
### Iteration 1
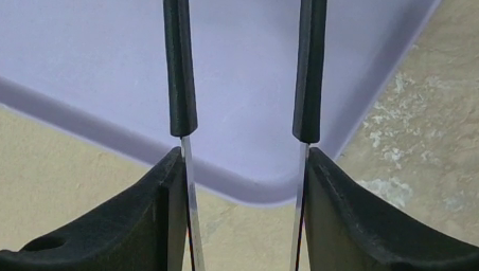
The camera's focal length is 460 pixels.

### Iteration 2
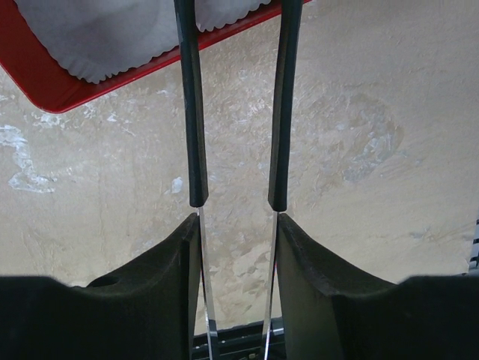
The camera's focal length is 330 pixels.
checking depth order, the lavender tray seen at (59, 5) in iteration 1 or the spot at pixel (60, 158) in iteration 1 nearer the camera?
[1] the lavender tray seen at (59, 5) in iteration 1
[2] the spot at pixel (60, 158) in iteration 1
1
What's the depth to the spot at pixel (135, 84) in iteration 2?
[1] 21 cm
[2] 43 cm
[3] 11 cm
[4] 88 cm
1
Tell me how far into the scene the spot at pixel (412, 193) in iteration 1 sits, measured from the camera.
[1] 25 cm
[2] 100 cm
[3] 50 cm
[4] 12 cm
1
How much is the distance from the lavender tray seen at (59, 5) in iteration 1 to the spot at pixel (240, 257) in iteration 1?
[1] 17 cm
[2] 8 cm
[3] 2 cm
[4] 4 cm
1
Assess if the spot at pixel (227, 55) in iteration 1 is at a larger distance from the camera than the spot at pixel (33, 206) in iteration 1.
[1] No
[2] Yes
1
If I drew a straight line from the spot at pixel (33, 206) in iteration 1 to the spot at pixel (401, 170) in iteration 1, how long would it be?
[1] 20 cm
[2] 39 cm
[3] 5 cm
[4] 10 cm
1
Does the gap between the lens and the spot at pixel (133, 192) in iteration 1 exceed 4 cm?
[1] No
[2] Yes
2
